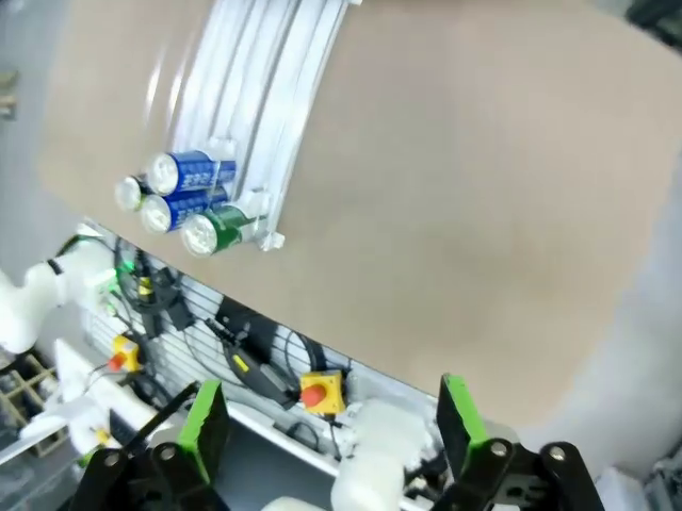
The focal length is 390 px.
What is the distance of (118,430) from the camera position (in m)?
1.01

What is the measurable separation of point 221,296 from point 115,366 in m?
0.39

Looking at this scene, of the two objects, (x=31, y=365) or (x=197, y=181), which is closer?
(x=197, y=181)

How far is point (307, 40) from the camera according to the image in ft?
1.51

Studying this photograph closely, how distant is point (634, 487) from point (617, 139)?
184.1 cm

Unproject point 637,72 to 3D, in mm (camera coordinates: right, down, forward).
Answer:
(377, -246, 344)

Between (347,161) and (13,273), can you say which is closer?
(347,161)

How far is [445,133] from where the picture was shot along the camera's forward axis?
1.477 feet

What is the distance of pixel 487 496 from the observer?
3.05 inches

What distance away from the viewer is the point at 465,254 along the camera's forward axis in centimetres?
48.4

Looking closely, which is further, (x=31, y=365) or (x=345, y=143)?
(x=31, y=365)

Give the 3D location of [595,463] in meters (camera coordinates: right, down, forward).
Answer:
(1.200, 0.937, 1.385)

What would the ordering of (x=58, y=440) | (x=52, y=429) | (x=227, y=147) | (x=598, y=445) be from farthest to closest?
(x=58, y=440) > (x=598, y=445) > (x=52, y=429) > (x=227, y=147)

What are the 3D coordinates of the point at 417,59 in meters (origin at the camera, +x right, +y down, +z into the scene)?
(0.095, -0.260, 0.434)

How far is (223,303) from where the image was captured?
0.80 metres

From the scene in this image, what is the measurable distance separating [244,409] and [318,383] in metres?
0.24

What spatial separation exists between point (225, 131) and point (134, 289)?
0.54 metres

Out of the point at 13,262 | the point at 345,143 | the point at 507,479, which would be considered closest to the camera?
the point at 507,479

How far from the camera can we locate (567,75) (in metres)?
0.38

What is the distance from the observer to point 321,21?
44.8 centimetres

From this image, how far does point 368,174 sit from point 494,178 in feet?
0.53

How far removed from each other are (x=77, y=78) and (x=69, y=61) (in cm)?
6.3

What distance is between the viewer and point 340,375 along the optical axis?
726 mm
